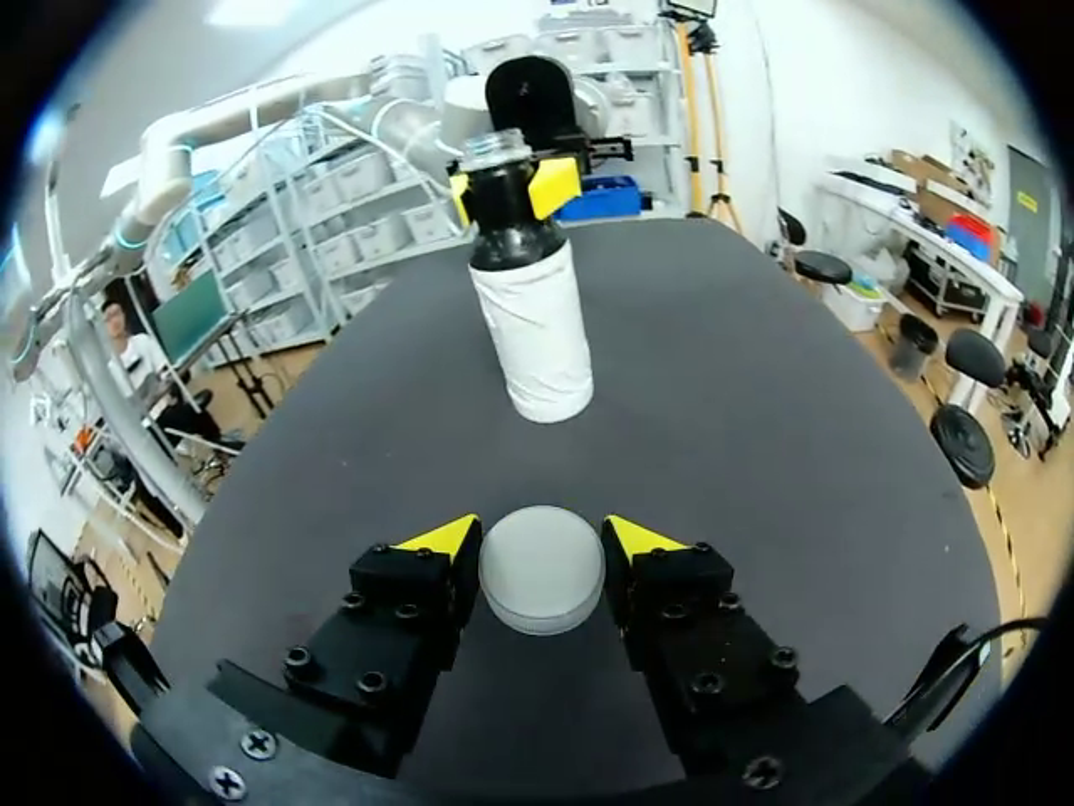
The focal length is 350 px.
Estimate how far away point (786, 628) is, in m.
0.11
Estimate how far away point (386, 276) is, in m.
2.03
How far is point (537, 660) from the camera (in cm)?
13.3
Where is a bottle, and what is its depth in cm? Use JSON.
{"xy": [524, 277], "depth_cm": 18.5}
